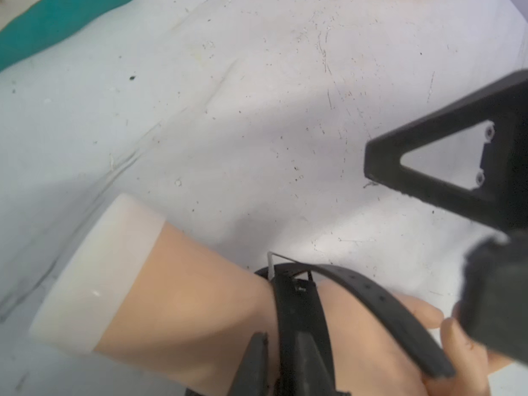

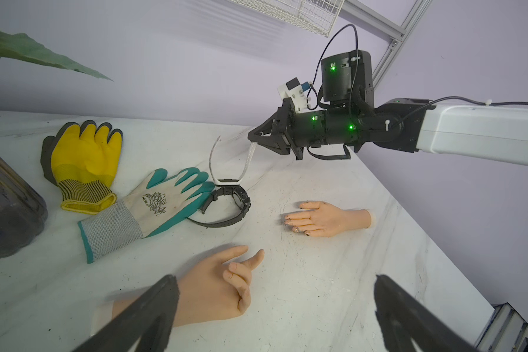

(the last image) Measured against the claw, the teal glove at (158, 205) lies left.
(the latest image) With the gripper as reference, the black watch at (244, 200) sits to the left.
